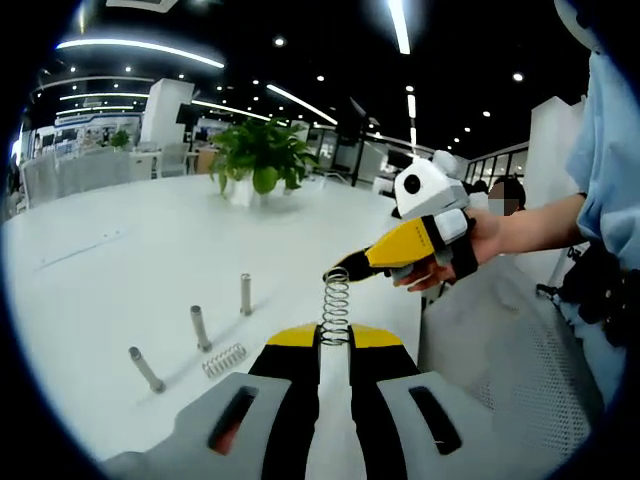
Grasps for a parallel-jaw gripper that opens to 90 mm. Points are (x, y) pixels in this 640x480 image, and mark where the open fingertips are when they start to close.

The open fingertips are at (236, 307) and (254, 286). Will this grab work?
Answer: Yes

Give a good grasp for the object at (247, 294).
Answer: [[231, 295], [260, 297]]

